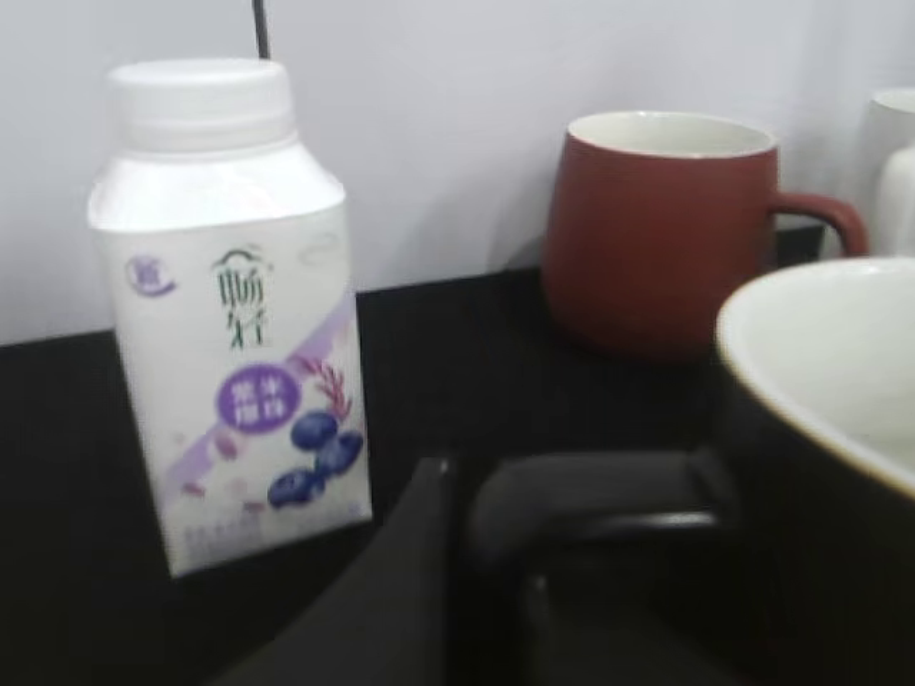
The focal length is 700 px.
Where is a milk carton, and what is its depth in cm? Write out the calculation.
Pixel: (230, 313)
Opposite edges: (114, 330), (351, 274)
Size in the image = sqrt((351 - 114)**2 + (330 - 274)**2) = 244 px
Actual size ~ 5.3 cm
Distance from the camera = focal length * actual size / size in the image = 700 * 5.3 / 244 = 15.2 cm
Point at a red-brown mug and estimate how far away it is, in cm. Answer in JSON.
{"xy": [664, 230], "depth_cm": 24.9}
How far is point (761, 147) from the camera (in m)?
0.27
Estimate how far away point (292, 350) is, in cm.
16.7
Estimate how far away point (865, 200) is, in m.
0.31
